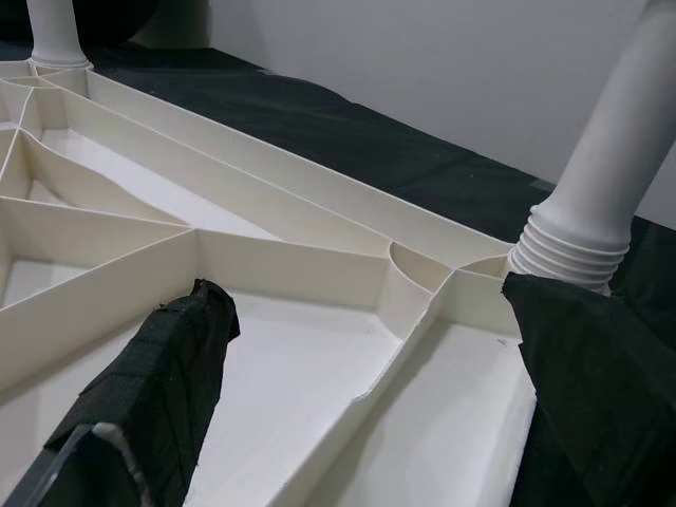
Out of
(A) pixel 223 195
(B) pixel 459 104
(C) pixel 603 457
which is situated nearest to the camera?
(C) pixel 603 457

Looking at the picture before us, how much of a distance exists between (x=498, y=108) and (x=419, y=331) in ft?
1.372

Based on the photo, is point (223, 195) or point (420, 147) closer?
point (223, 195)

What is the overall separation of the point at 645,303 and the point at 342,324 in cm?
21.1

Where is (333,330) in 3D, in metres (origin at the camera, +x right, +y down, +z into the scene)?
(-0.004, 0.040, 0.222)

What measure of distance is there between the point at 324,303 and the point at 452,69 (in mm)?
447

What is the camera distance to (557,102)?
0.484 m

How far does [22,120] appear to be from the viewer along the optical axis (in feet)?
1.134

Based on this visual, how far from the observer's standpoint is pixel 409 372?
0.645ft

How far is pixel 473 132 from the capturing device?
0.558m

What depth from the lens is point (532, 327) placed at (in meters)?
0.091

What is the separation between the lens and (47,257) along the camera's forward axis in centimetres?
23.0

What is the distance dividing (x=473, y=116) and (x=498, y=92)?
0.041 meters

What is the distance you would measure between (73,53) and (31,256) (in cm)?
35.5

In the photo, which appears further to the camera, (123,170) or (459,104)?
(459,104)

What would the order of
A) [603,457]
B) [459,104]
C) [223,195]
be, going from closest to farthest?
[603,457]
[223,195]
[459,104]

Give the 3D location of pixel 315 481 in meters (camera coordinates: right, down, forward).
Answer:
(-0.009, 0.077, 0.143)

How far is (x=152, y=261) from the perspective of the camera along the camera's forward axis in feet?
0.676

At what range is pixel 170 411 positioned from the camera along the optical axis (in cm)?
6.8

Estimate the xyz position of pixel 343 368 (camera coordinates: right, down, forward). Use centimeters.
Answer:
(0.1, 5.5, 20.2)

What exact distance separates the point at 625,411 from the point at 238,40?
94.5cm

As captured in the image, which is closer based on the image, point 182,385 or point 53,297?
point 182,385

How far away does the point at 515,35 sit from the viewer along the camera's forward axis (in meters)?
0.497
